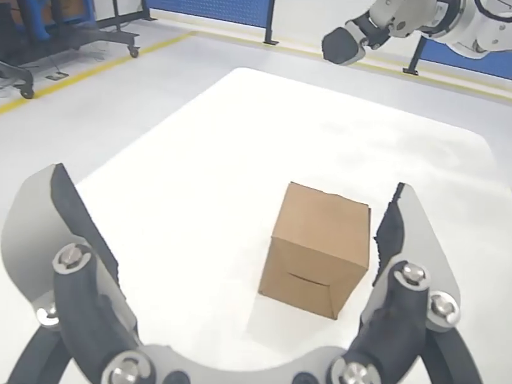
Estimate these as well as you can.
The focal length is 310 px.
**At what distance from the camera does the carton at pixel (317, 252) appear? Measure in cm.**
23.5 centimetres.

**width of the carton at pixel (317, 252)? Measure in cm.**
7.6 centimetres.

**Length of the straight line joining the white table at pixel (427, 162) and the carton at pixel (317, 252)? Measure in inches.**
16.1 inches.

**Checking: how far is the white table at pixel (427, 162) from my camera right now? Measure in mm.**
531 millimetres.

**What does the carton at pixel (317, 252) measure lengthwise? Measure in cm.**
11.0 centimetres.

